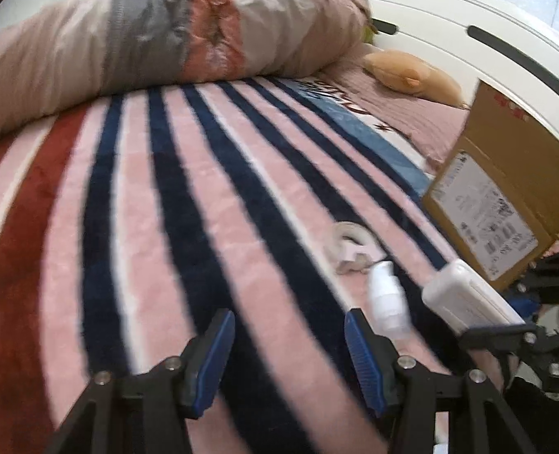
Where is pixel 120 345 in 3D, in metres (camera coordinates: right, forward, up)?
(-0.090, 0.110, -0.064)

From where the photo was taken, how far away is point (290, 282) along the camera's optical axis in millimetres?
166

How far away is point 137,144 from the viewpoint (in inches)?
9.85

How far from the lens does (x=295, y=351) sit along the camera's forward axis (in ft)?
0.434

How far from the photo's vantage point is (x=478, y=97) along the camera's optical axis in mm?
166

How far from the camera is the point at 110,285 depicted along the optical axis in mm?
133

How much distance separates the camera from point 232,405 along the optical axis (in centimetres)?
10.4

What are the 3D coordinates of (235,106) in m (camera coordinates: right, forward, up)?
(-0.070, 0.369, 0.192)

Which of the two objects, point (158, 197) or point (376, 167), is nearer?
point (158, 197)

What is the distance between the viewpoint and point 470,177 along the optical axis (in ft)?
0.677

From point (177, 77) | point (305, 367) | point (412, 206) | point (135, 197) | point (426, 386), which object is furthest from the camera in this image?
point (177, 77)

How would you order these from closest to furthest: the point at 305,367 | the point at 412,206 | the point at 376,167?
the point at 305,367
the point at 412,206
the point at 376,167

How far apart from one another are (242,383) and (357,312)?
0.231 feet

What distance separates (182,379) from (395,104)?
21.88 inches

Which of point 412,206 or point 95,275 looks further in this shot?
point 412,206

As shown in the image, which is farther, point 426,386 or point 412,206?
point 412,206

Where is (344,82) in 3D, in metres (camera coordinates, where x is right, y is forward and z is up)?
(0.158, 0.554, 0.370)

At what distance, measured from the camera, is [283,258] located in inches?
7.03

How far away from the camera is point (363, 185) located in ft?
0.894

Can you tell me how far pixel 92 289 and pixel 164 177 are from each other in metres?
0.123

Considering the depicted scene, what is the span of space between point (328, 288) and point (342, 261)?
0.87 inches

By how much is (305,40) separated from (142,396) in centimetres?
61.5

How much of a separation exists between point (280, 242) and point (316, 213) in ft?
0.167
